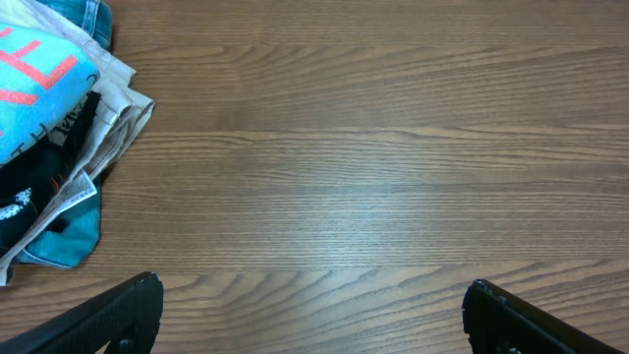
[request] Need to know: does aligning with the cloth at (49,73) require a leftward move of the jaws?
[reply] yes
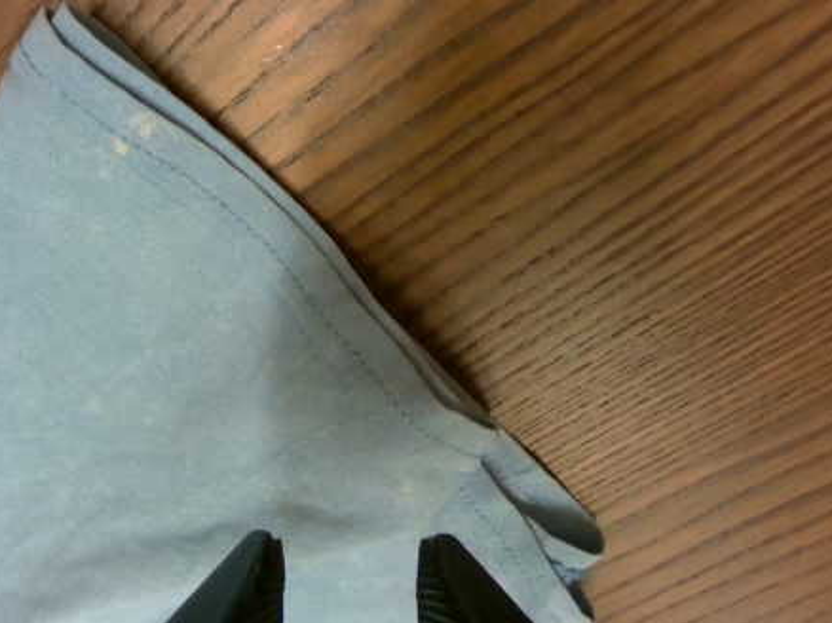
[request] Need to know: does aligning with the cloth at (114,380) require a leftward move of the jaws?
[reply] yes
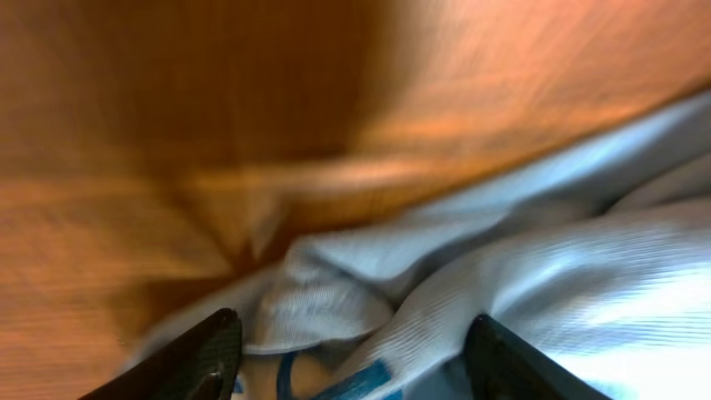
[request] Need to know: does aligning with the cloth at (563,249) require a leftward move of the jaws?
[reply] no
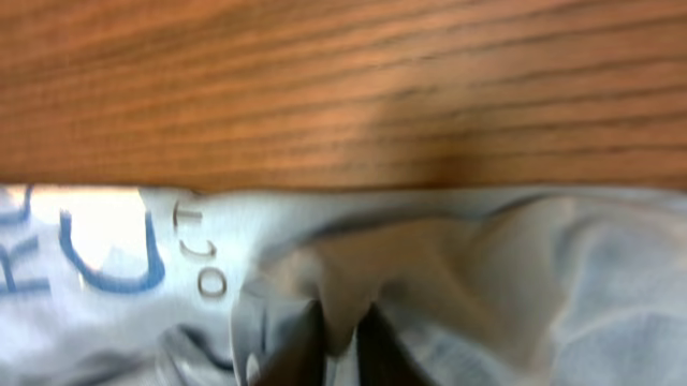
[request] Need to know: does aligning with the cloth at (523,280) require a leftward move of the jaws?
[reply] no
